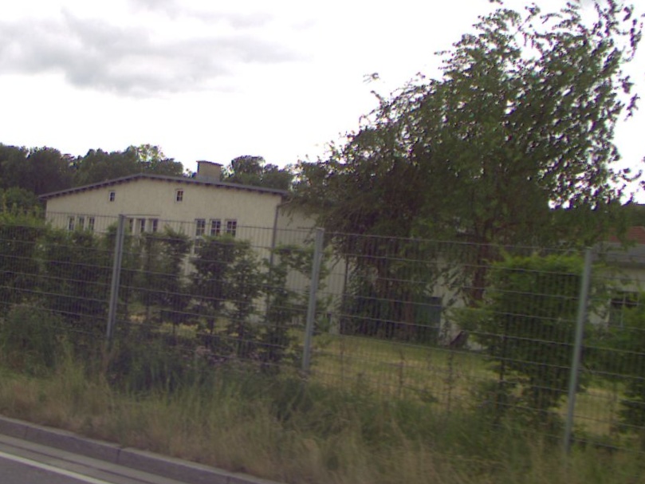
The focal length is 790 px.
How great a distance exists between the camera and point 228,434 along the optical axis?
264 inches

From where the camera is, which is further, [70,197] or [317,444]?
[70,197]

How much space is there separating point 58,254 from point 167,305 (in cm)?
286

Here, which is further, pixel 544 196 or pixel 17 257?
pixel 544 196

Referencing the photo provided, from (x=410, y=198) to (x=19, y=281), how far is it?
17543mm

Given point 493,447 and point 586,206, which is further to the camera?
point 586,206

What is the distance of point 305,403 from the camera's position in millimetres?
7908

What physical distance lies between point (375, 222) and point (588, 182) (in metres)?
7.10

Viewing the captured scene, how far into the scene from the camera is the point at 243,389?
24.3ft

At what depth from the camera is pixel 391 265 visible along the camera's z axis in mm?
27753

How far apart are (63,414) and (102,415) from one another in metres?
0.47

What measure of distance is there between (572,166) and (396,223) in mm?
5289

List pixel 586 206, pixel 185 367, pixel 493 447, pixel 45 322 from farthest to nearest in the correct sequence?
1. pixel 586 206
2. pixel 45 322
3. pixel 185 367
4. pixel 493 447

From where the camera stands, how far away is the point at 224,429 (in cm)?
692

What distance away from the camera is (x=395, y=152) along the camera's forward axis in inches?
1020

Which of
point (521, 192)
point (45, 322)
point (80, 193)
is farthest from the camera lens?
point (80, 193)

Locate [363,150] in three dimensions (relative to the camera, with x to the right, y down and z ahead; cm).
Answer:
(123, -284, 2667)

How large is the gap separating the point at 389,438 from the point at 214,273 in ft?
12.4

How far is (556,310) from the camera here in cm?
866

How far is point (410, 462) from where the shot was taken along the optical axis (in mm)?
6251

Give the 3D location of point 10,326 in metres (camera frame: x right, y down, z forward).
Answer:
(-3.96, 1.03, 9.49)

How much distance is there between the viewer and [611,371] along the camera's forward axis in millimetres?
8522

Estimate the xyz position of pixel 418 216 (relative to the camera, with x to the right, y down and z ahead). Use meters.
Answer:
(3.26, -0.84, 29.38)
